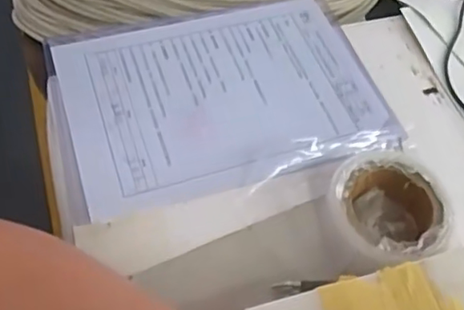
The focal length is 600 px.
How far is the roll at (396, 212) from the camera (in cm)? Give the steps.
Opposite edges: (327, 211), (451, 211)
True size: about 10.4 cm
Size in pixels = 451 - 327 = 124 px
Depth = focal length * true size / size in pixels = 600 * 10.4 / 124 = 50.3 cm
